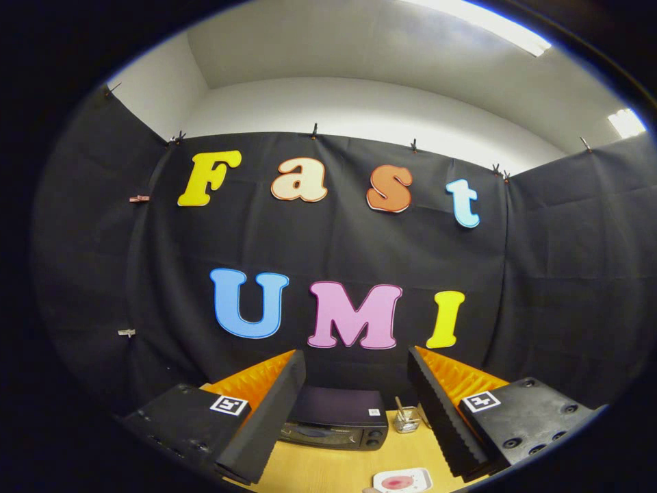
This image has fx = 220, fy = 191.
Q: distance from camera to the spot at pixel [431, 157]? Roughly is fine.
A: About 0.92m
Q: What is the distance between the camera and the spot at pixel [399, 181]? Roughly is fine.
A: About 0.88m
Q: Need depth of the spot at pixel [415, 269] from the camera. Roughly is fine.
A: About 0.82m
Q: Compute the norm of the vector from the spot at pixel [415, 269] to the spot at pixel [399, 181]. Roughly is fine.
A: About 0.44m
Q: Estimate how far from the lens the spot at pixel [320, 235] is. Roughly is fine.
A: About 0.84m
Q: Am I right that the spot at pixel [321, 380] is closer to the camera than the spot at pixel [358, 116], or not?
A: Yes
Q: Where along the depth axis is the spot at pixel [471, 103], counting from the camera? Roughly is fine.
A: About 1.41m
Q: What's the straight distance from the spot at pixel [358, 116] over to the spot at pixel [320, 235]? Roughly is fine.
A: About 1.21m
